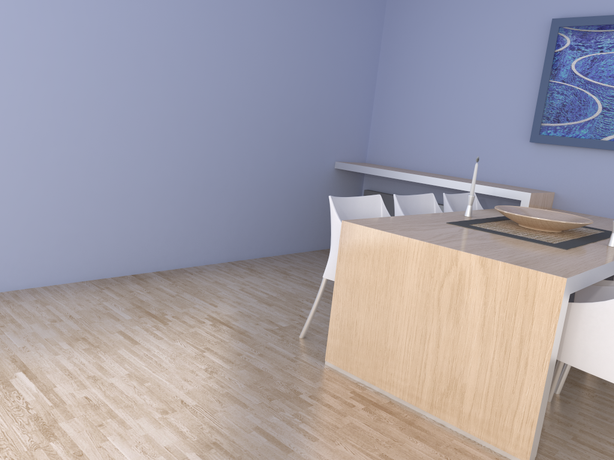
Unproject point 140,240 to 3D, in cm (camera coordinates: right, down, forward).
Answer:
(-115, 7, 365)

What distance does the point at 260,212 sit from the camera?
14.4 ft

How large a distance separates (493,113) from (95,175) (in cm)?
307

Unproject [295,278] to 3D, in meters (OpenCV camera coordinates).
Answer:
(-0.09, 0.36, 4.01)

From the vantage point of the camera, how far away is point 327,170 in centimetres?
487

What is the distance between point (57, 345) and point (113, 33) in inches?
74.4

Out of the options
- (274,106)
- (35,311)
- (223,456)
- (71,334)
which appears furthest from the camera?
(274,106)

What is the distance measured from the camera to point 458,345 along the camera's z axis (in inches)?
82.2

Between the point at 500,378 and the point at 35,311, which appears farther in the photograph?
the point at 35,311

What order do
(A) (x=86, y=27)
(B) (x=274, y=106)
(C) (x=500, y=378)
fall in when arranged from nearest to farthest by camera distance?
(C) (x=500, y=378), (A) (x=86, y=27), (B) (x=274, y=106)

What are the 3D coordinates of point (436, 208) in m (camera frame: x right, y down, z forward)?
(0.84, -0.14, 3.43)

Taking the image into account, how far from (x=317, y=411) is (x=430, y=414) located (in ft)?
1.54

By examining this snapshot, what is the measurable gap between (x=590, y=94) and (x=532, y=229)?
5.19 feet

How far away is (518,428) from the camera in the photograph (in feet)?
6.36

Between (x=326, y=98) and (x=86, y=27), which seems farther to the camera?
(x=326, y=98)

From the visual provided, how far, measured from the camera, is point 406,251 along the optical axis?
2.23m

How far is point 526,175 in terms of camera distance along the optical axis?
418 cm

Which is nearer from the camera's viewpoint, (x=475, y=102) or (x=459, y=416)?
(x=459, y=416)

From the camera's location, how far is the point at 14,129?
295cm

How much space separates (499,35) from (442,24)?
0.54 meters

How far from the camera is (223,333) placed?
2830mm

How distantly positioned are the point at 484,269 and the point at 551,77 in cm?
259

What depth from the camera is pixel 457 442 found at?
2045mm
